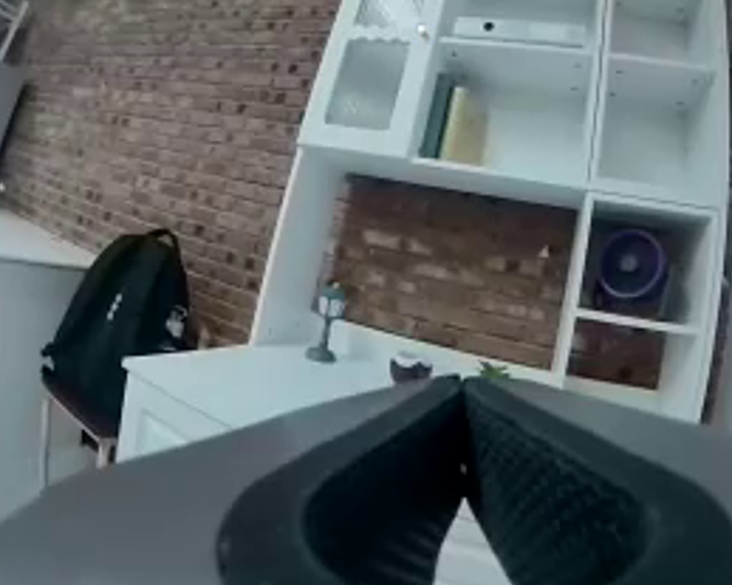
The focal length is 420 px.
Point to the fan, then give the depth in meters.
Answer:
(628,264), 0.817 meters

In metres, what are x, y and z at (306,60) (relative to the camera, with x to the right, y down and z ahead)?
(-0.254, -0.850, 1.454)

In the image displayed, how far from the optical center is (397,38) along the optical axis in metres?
0.952

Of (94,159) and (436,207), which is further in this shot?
(94,159)

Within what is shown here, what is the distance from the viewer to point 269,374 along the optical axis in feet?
3.108

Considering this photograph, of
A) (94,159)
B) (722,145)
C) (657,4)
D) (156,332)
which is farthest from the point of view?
(94,159)

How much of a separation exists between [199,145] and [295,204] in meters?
0.799

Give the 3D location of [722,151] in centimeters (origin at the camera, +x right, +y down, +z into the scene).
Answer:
(75.9, -26.2, 67.8)

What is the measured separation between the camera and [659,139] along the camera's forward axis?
36.27 inches

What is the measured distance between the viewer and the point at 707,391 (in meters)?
0.995

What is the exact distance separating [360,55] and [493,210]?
587 millimetres

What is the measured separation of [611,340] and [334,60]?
107.9 cm

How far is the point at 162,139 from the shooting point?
172.5cm

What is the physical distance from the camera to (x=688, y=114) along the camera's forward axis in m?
0.862

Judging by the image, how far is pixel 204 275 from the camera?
63.19 inches

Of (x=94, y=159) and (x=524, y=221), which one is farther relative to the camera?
(x=94, y=159)

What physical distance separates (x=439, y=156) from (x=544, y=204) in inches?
14.50

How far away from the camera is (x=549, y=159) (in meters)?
1.052
